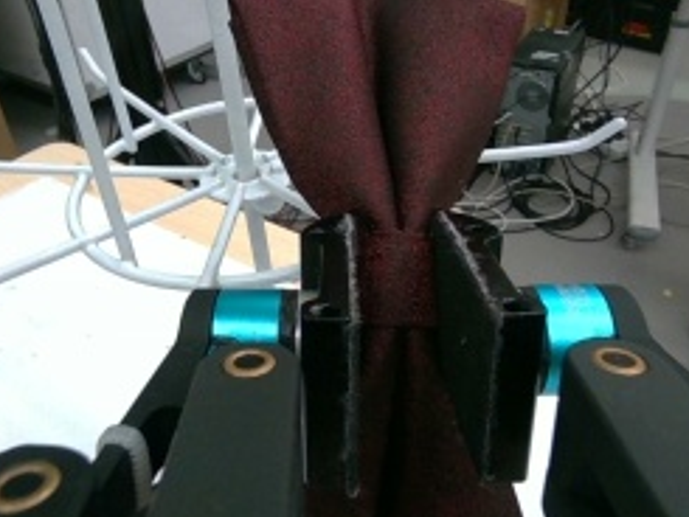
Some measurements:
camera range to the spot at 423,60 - 10.8 centimeters
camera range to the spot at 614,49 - 249.0 centimeters
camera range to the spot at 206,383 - 6.4 centimeters
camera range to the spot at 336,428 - 7.8 centimeters
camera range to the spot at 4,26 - 200.9 centimeters
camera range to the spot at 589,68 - 232.0 centimeters
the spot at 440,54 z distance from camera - 10.8 centimeters
